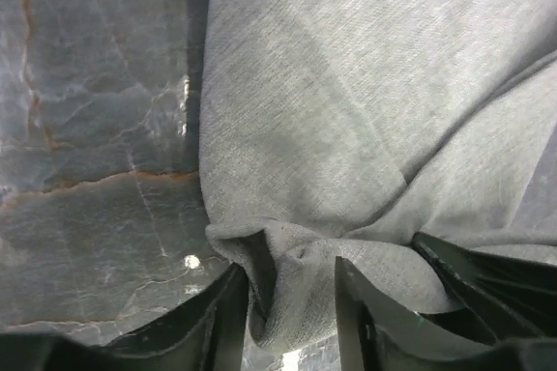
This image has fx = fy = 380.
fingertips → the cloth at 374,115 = 8.0 cm
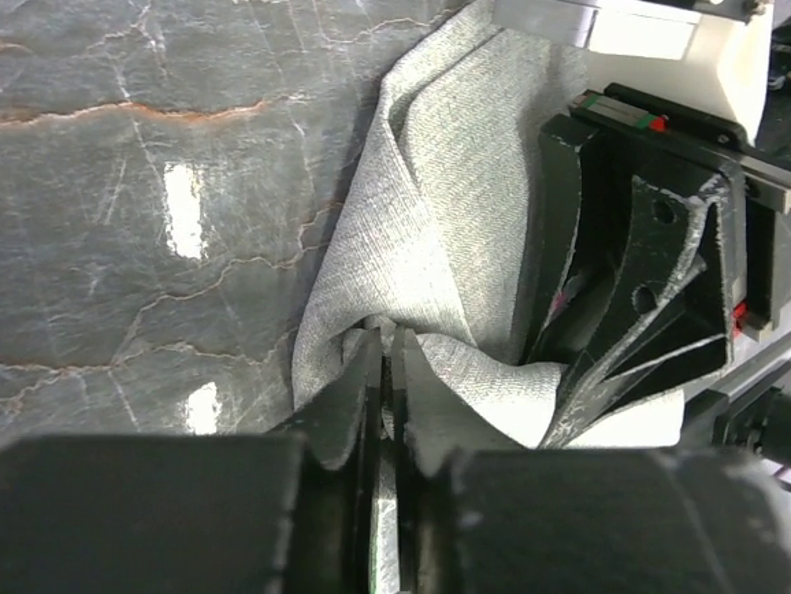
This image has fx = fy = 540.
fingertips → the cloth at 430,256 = 3.1 cm
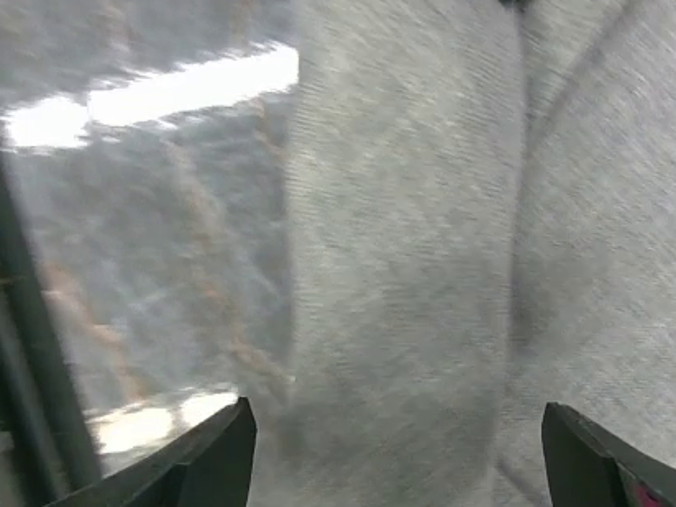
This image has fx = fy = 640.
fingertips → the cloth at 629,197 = 8.7 cm
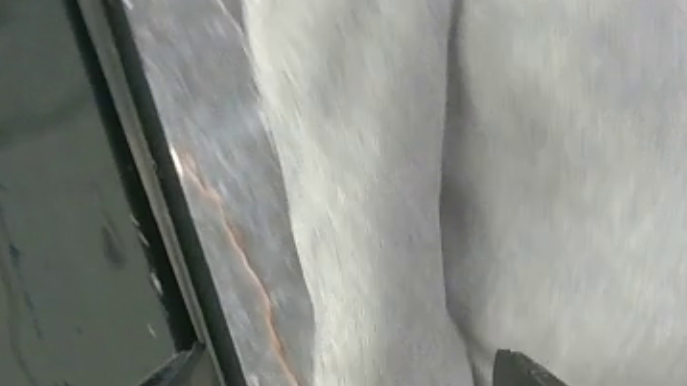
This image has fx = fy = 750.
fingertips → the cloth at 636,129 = 11.6 cm
